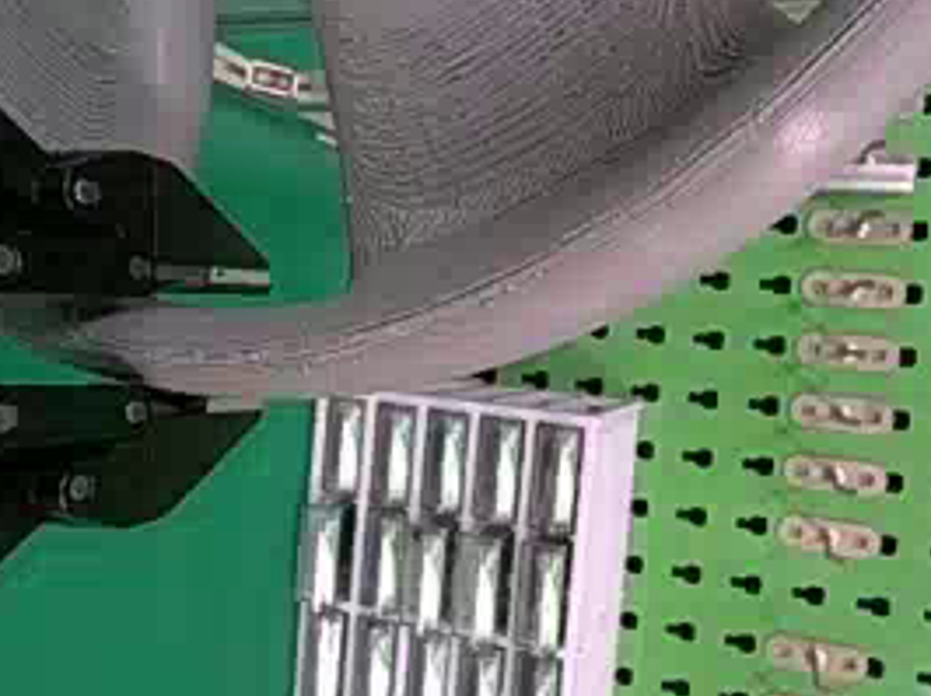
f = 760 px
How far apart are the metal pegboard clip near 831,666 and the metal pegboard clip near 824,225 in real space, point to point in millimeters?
Roughly 356mm.
